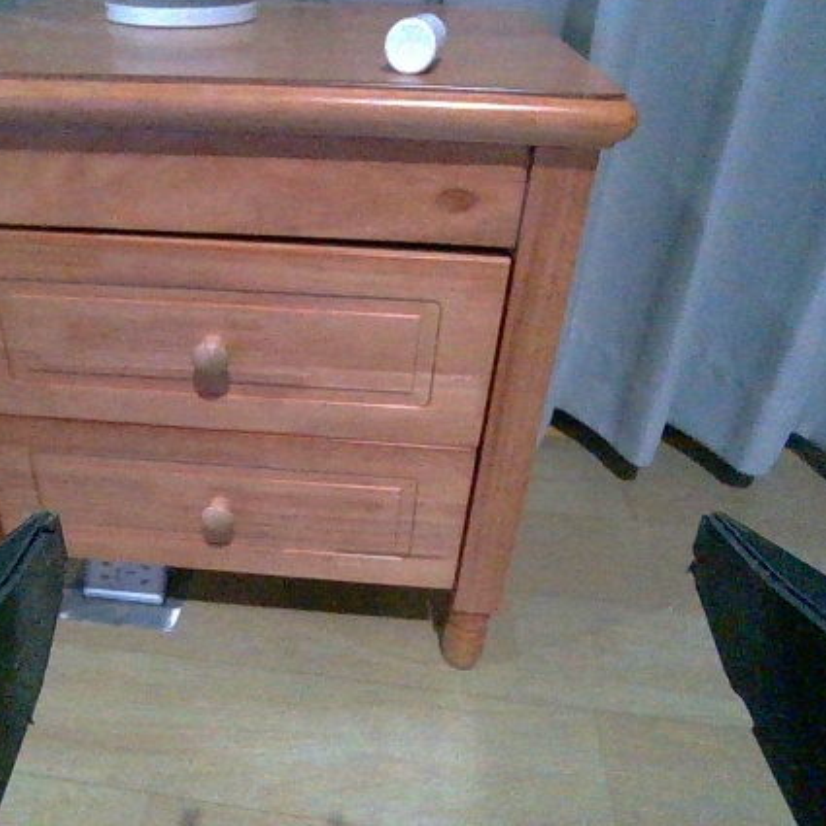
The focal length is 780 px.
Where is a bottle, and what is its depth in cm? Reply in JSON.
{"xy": [413, 43], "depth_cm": 43.9}
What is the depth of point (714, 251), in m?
0.75
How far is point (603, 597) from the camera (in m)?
0.77
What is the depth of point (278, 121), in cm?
42.9
